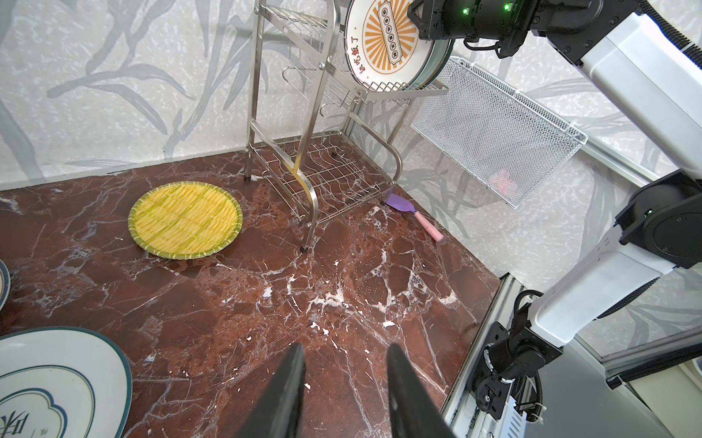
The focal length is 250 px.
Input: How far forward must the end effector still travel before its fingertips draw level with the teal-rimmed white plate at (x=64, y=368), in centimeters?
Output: Approx. 12.9 cm.
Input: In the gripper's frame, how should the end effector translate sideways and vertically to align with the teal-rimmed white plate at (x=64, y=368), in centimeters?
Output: Move the gripper 33.7 cm to the left and 19.4 cm down.
